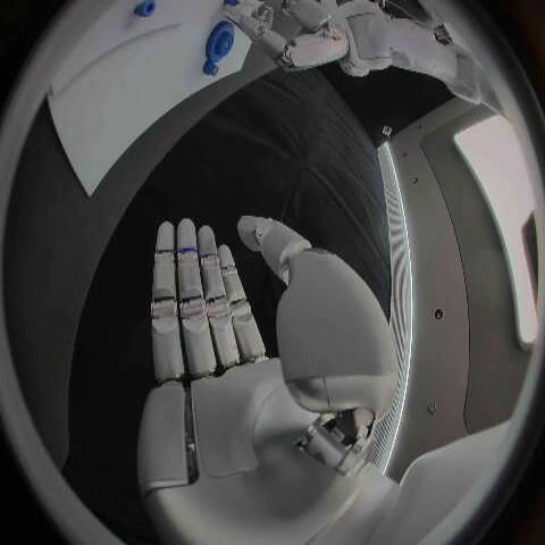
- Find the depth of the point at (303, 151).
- Somewhere near 83 cm.
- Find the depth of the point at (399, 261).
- Somewhere near 136 cm.
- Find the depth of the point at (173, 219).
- Somewhere near 46 cm.
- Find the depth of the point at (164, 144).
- Somewhere near 20 cm.
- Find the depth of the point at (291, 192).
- Somewhere near 75 cm.
